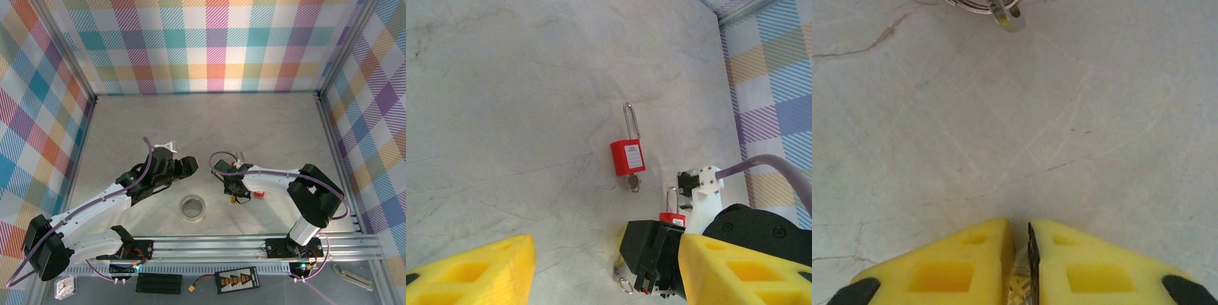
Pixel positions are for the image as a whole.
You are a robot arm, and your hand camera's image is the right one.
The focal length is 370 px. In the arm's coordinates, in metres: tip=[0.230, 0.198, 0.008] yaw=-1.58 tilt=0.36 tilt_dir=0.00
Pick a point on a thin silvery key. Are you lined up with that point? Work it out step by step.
Thin silvery key: pixel (1025, 297)
Where the gripper would land: (1018, 238)
Error right in the image ≈ 0.001 m
Error up in the image ≈ -0.015 m
Image right, in the arm's axes = (cos(yaw), sin(yaw)) = (cos(-1.58), sin(-1.58)) = (-0.009, -1.000)
Image up, in the arm's axes = (-sin(yaw), cos(yaw)) = (1.000, -0.009)
Move = error right * image right + error up * image up = 0.001 * (-0.009, -1.000) + (-0.015) * (1.000, -0.009) = (-0.015, -0.001) m
New position = tip + move = (0.230, 0.198) + (-0.015, -0.001) = (0.215, 0.197) m
Distance to move = sqrt((-0.015)^2 + (-0.001)^2) = 0.015 m
Lined up (within 0.02 m)? 0.015 < 0.02, so yes
